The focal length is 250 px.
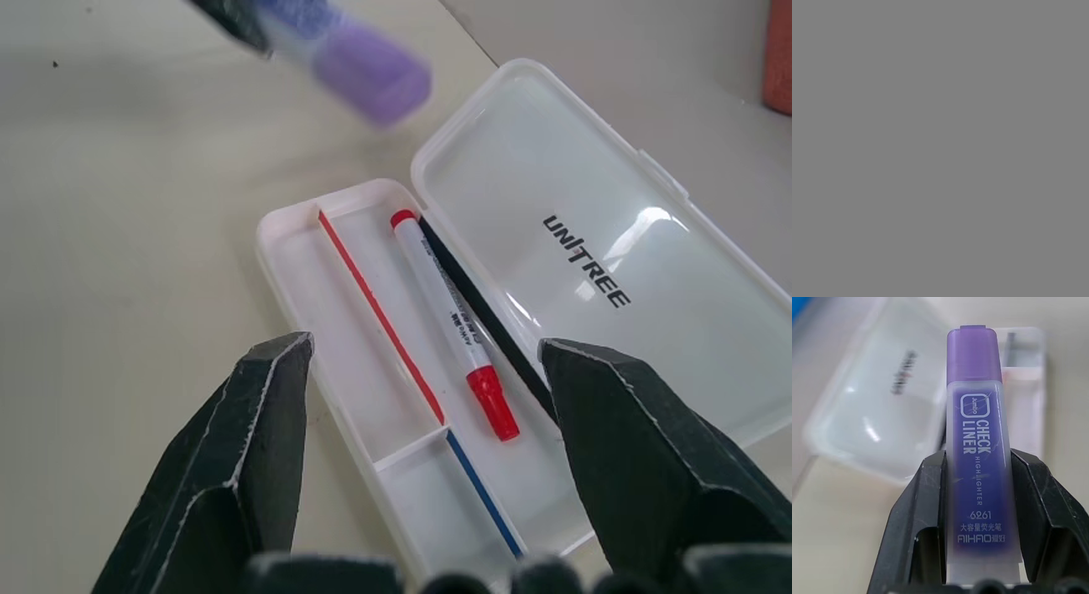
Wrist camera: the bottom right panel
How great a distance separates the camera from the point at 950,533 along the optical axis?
0.252 feet

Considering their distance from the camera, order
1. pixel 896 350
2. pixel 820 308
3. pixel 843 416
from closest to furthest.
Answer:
pixel 843 416, pixel 896 350, pixel 820 308

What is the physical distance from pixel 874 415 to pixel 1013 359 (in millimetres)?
157

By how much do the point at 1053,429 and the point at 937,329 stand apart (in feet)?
0.53

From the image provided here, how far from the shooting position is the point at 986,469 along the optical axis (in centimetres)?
8.3

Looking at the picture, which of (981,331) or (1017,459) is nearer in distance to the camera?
(1017,459)

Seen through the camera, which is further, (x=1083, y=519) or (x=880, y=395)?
(x=880, y=395)

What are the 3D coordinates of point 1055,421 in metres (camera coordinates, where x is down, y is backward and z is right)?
(-0.021, -0.207, 0.101)

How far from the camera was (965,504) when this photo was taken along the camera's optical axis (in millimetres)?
79

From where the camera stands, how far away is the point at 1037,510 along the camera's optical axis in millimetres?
63

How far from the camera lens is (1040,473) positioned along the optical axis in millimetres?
73

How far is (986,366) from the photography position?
0.10 metres

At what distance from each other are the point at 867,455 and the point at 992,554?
129mm

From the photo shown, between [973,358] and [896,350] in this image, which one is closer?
[973,358]

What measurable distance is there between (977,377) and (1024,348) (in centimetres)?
19.4

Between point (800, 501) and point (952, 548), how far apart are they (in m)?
0.20

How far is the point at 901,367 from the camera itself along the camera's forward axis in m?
0.22

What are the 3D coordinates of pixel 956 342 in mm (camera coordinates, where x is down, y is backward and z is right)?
(-45, -106, 7)

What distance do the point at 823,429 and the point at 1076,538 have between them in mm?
162

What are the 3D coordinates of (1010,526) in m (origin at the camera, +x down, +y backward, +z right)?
(0.026, -0.076, 0.022)

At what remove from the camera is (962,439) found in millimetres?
88

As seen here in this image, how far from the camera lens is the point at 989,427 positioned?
0.09 meters

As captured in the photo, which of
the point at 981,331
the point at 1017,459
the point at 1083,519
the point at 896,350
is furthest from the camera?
the point at 896,350
